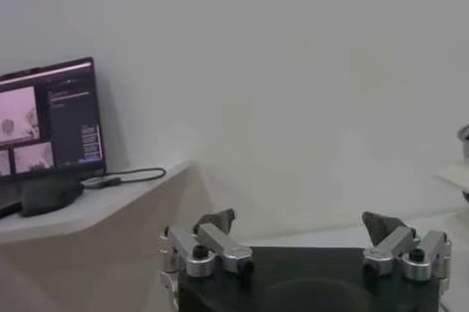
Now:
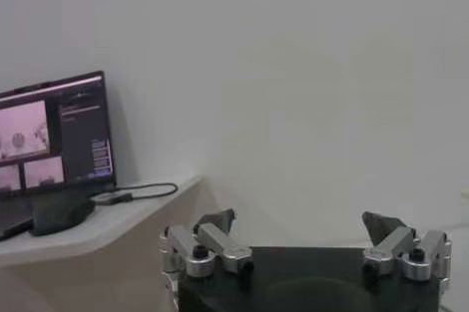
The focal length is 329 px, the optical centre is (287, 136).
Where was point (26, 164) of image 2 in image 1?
[16, 150]
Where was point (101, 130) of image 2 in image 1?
[90, 116]
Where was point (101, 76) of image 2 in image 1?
[90, 62]
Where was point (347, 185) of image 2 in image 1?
[333, 172]
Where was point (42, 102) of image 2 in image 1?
[31, 88]
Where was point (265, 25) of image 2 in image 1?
[254, 13]
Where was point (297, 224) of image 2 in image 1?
[285, 210]
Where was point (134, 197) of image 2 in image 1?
[122, 181]
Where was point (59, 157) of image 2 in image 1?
[49, 143]
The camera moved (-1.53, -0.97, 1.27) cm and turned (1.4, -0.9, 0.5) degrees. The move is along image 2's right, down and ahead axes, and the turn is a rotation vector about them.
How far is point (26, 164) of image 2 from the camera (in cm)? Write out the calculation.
In image 1: (16, 150)
Lens distortion: small
Without the rotation = (16, 150) rotated by (-1.4, 0.9, -0.5) degrees = (24, 160)
Parallax in y = 160 - 164 = -4 px, too small to triangulate
Estimated depth: about 75.0 cm
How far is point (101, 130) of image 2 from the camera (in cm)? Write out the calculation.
In image 1: (90, 116)
Lens distortion: small
Without the rotation = (90, 116) rotated by (-1.4, 0.9, -0.5) degrees = (97, 126)
Parallax in x = 97 - 101 = -4 px, too small to triangulate
Estimated depth: about 71.9 cm
